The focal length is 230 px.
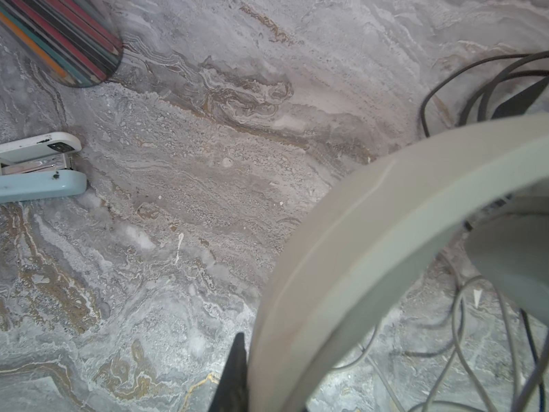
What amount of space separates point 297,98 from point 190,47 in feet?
0.427

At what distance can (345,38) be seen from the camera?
0.288m

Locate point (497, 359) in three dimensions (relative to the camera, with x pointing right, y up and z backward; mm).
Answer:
(241, -156, -268)

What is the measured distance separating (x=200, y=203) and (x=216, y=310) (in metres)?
0.101

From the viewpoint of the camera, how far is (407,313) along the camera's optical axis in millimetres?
256

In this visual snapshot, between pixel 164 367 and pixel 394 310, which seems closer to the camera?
pixel 164 367

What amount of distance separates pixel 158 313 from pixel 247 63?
266mm

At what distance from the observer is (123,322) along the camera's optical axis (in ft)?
0.678

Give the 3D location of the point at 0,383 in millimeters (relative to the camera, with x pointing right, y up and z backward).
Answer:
(-247, -149, -183)

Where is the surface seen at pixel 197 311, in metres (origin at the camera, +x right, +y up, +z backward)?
(-0.077, -0.097, -0.220)

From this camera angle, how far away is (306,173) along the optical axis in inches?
10.13

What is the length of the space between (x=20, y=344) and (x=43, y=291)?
4.7cm

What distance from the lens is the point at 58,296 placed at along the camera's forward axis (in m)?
0.200

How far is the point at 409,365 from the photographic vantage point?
249 millimetres

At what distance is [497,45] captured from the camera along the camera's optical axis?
0.323 meters

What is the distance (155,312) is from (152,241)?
0.064 meters

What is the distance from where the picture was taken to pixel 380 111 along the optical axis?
0.283 metres

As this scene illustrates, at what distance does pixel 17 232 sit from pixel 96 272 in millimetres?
84

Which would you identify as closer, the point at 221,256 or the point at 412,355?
the point at 221,256

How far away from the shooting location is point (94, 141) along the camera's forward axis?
8.80 inches
